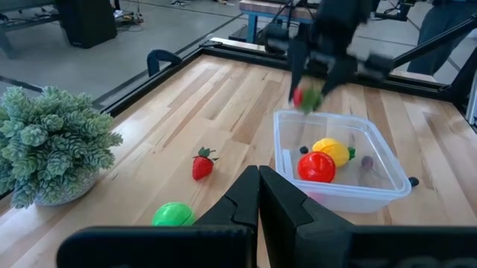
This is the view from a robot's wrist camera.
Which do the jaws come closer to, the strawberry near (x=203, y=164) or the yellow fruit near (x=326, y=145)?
The strawberry.
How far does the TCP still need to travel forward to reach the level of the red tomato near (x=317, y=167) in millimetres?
About 217mm.
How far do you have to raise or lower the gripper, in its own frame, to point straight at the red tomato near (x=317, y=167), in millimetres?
107mm down.
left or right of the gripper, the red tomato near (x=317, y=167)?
Right.
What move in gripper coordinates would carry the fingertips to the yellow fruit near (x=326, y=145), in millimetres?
129mm right, 92mm down and 266mm forward.
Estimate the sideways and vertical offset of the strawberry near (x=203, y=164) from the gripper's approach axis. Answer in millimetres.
67mm left and 110mm down.
